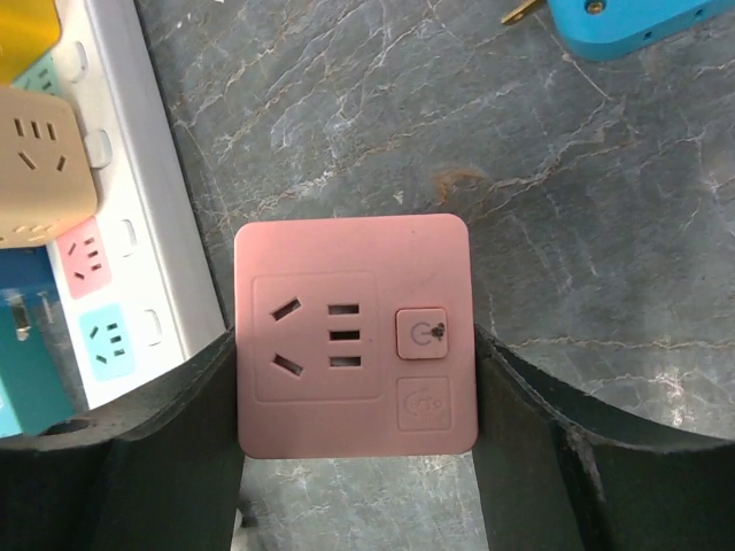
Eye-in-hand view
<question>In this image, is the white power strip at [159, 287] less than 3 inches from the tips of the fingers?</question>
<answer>nope</answer>
